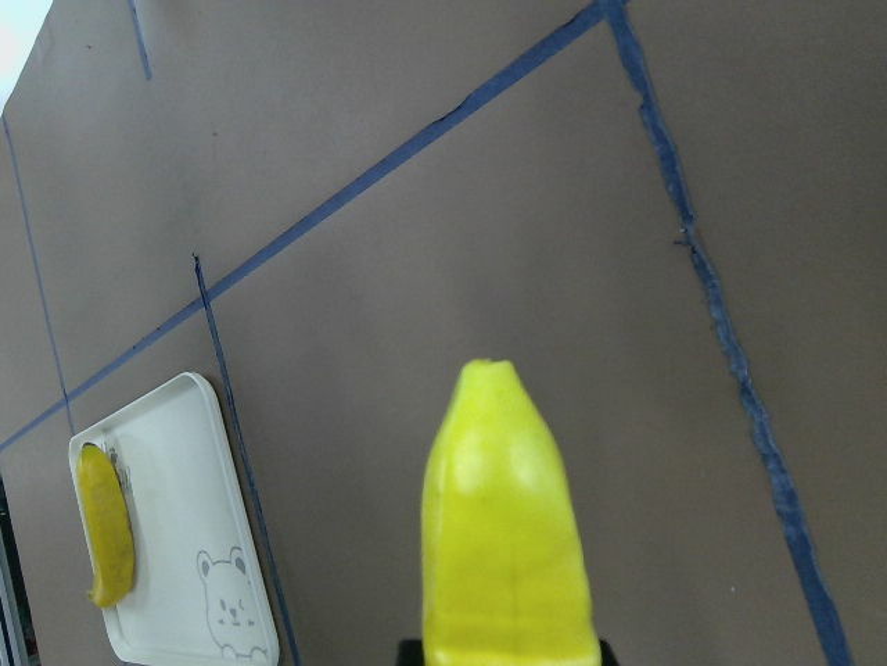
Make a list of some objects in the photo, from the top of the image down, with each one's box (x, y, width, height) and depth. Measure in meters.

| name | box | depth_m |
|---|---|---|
| yellow toy banana | [421, 361, 180, 305] | 0.127 |
| white tray | [69, 373, 210, 293] | 0.607 |
| yellow toy banana | [76, 444, 58, 164] | 0.695 |

